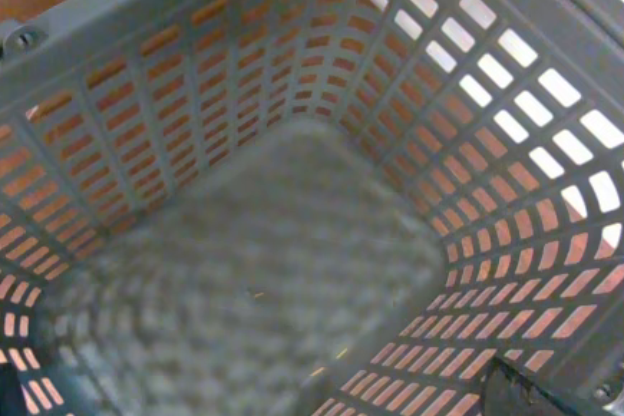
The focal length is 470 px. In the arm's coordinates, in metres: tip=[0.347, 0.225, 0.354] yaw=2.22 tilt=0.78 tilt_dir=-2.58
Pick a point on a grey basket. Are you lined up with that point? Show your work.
Grey basket: pixel (479, 75)
Spot straight below the gripper: (219, 380)
Error right in the picture ≈ 0.164 m
Error up in the picture ≈ 0.198 m
Picture right, in the arm's axes = (cos(yaw), sin(yaw)) = (cos(2.22), sin(2.22)) = (-0.605, 0.797)
Picture up, in the arm's axes = (-sin(yaw), cos(yaw)) = (-0.797, -0.605)
Move = error right × picture right + error up × picture up = 0.164 × (-0.605, 0.797) + 0.198 × (-0.797, -0.605) = (-0.257, 0.011) m
Target = tip + move = (0.347, 0.225) + (-0.257, 0.011) = (0.090, 0.236) m
Distance to move = √((-0.257)² + 0.011²) = 0.257 m
Lined up (within 0.02 m)? 0.257 ≥ 0.02, so no
